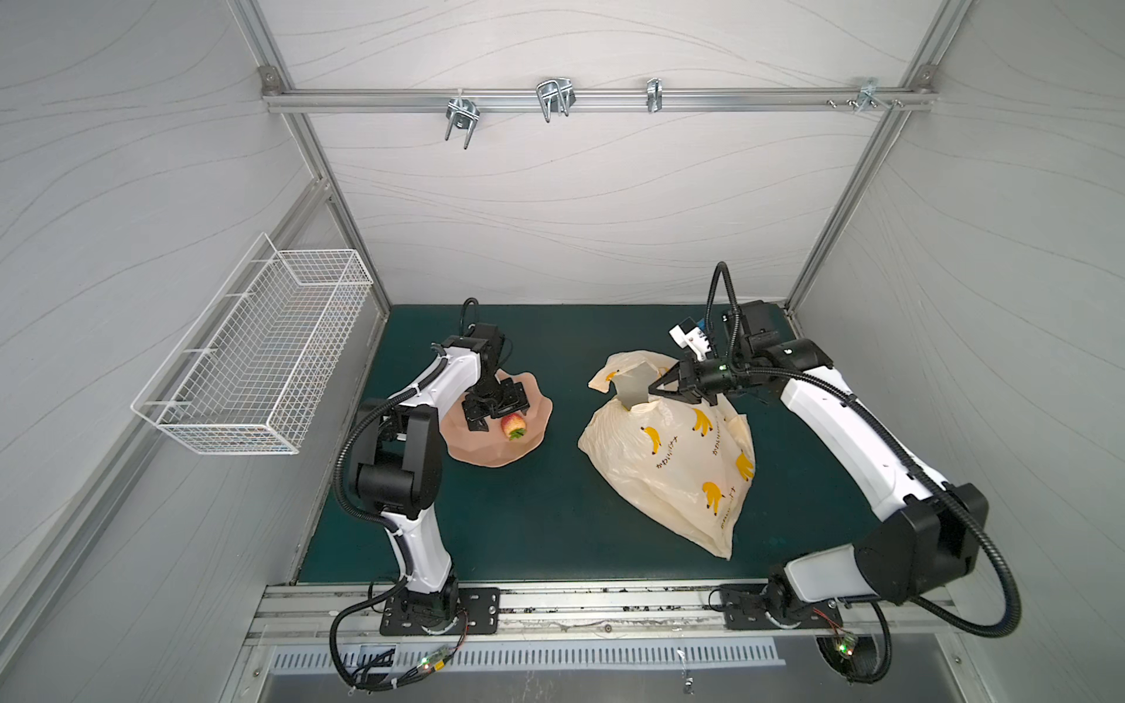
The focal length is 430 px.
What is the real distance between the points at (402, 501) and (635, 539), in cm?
48.0
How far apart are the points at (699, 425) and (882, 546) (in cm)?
35.6
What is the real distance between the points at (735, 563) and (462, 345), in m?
0.64
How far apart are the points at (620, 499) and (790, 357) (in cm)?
41.1
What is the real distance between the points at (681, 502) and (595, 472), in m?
0.17
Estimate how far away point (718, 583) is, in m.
0.80
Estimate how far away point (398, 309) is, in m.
1.25
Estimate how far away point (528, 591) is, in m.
0.78
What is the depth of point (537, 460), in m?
0.89
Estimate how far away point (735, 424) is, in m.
0.93
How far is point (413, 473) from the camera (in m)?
0.50
